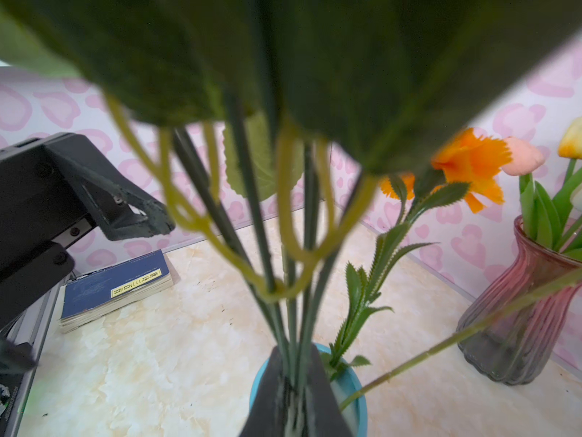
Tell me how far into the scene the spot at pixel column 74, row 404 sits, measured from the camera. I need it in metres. 0.340 metres
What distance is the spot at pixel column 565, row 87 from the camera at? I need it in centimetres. 32.6 centimetres
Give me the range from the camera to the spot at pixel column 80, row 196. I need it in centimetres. 15.2 centimetres
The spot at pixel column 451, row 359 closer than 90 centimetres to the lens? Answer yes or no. yes
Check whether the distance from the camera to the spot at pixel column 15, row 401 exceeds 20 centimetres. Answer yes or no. yes
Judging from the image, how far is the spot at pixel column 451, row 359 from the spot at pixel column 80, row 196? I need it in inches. 19.5 inches
